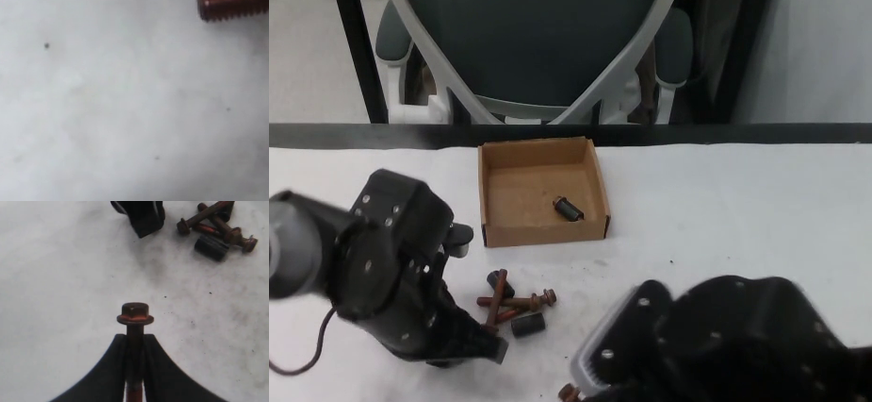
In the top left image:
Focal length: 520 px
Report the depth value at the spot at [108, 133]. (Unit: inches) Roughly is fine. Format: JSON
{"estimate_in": 5}
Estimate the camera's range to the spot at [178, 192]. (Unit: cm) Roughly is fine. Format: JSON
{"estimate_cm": 12}
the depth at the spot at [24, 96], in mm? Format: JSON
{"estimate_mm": 122}
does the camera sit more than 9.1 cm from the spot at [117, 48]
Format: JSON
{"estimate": true}
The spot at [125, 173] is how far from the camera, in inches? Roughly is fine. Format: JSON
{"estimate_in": 5}
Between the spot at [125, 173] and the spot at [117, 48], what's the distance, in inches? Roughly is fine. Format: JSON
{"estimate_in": 1}
